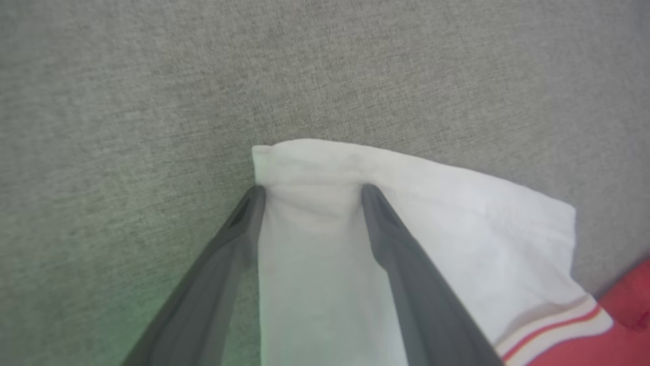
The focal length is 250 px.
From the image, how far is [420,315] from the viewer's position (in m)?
0.060

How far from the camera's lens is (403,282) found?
0.068 m

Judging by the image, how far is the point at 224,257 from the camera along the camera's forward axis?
0.072 m

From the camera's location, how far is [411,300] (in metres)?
0.064

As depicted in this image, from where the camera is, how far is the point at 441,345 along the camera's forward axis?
0.052 meters

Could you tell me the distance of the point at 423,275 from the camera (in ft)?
0.219

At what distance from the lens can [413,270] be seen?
2.72 inches
